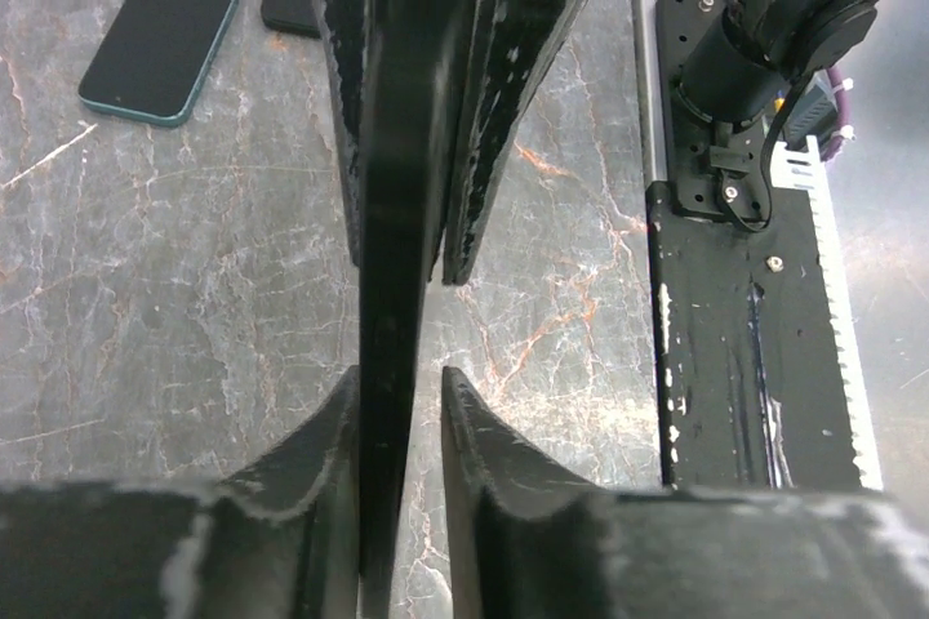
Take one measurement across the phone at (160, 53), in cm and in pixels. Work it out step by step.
Real size ≈ 7.5 cm
Edge pixels: (108, 30), (205, 73)
Size in pixels = √((205 - 108)² + (73 - 30)²) = 106 px
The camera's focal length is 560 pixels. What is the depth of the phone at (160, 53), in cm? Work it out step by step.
Depth = focal length × real size / size in pixels = 560 × 7.5 / 106 = 39.6 cm
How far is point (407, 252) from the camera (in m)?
0.061
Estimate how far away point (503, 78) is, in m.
0.075
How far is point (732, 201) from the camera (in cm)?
37.1
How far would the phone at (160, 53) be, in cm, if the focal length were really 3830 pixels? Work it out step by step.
Depth = focal length × real size / size in pixels = 3830 × 7.5 / 106 = 271.0 cm
